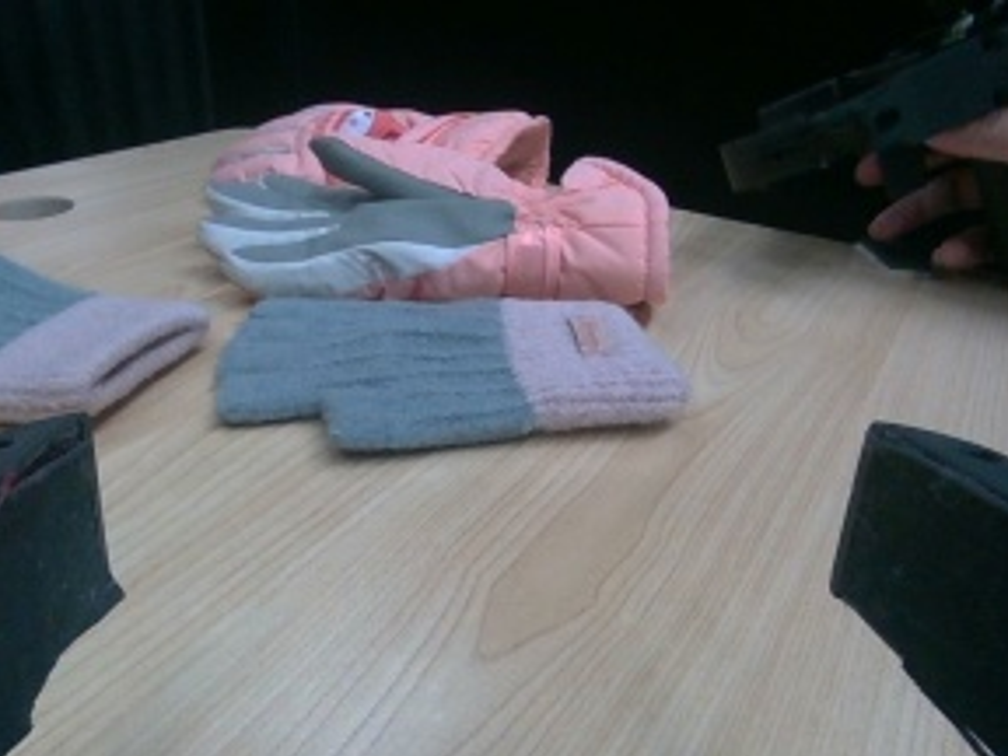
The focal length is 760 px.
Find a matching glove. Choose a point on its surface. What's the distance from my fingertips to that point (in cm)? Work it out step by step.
Where the fingertips would meet: pixel (463, 471), depth ≈ 11.4 cm
Matching glove: pixel (439, 232), depth ≈ 31.8 cm
Forward = object depth − fingertip depth = 31.8 − 11.4 = 20.4 cm
Right of the fingertips ≈ 0.7 cm
Down from the fingertips ≈ -8.6 cm
Straight-line distance = √(forward² + right² + down²) = √(20.4² + 0.7² + (-8.6)²) = 22.1 cm
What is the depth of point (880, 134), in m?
0.310
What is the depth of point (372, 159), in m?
0.355
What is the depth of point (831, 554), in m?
0.199
